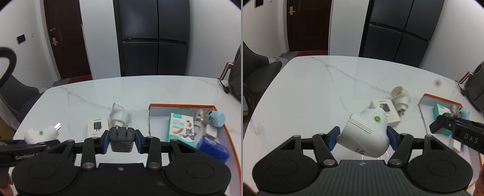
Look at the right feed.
Which has the lower depth value, pixel (395,65) or pixel (307,15)?

pixel (395,65)

Tell me the distance from the viewpoint to the white adapter near (365,135). (in inches)

4.4

Range to pixel (315,189) in inches?

1.5

How much distance separates the camera from pixel (375,81) in inches?

16.0

Quick one: depth of pixel (435,21) in inches?

35.5

what depth is pixel (357,41) at
(in inches)

43.1

From where this photo was taken, how far away is pixel (412,44) in inches?

45.4

